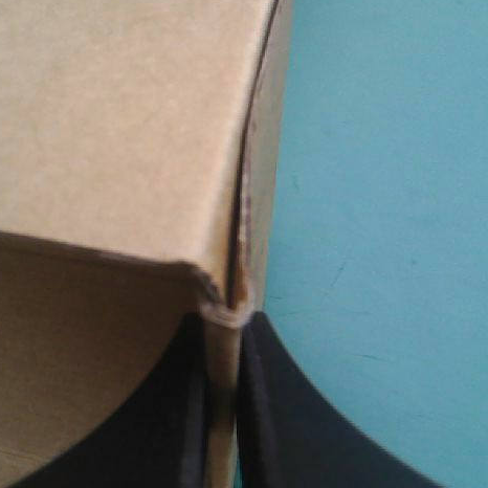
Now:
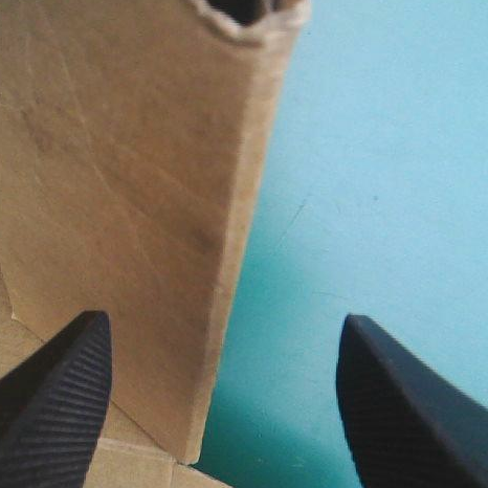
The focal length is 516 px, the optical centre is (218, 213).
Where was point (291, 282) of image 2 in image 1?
[339, 343]
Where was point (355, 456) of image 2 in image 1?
on the gripper
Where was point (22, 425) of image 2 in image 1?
on the gripper
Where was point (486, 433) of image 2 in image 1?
on the gripper
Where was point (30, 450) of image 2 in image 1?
on the gripper
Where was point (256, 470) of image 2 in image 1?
out of view
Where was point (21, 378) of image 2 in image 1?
on the gripper
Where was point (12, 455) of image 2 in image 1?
on the gripper
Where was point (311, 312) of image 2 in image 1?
[361, 375]
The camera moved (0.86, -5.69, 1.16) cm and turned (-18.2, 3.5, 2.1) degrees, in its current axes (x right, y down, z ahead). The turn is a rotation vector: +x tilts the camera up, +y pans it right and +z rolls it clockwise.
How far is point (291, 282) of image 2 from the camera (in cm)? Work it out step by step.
Match in image 1: (339, 343)
Lens distortion: small
Corrected for the turn = (339, 343) rotated by (18.2, -3.5, -2.1) degrees = (305, 172)
Shift in y = 172 - 282 = -110 px
Pixels from centre = 172 - 213 = -41 px
Depth = (focal length * move down - pixels from centre * move ahead) / shift = (516 * (-5.69) - (-41) * 1.16) / (-110) = (-2936.04 - (-47.56)) / (-110) = -2888.48 / (-110) = 26.3 cm
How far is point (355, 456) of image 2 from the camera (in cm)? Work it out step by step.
Match in image 1: it moves with the camera, so can't triangulate
Depth by eye: about 10.8 cm
